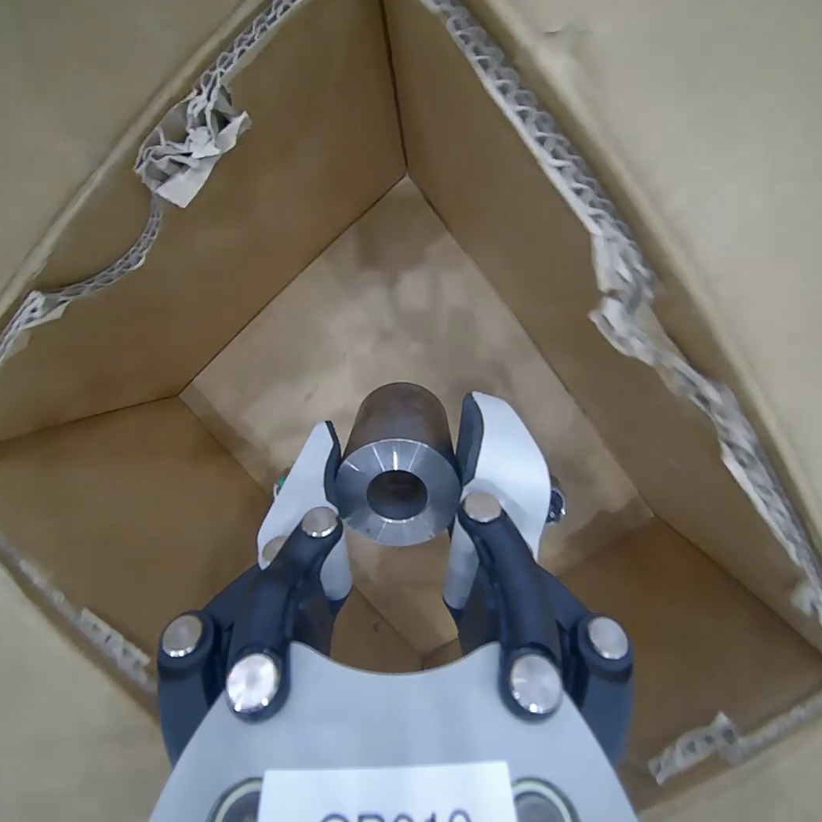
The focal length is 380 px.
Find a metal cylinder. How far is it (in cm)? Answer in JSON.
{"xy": [397, 478], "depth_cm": 11.2}
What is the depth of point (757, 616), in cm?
17.3
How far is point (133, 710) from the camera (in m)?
0.14
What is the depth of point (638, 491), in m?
0.27
